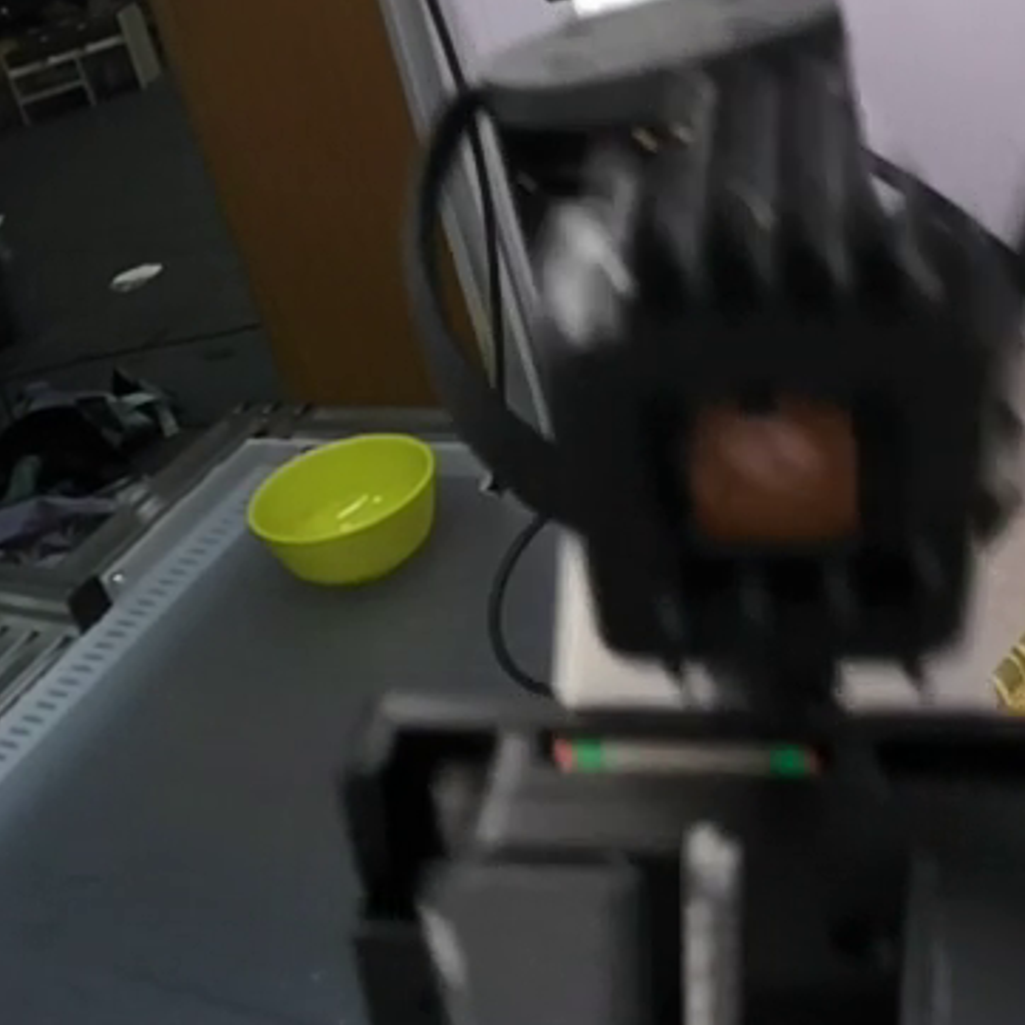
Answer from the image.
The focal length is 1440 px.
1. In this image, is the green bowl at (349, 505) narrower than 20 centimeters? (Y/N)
Y
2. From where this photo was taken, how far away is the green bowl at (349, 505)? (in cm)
88.6 centimeters
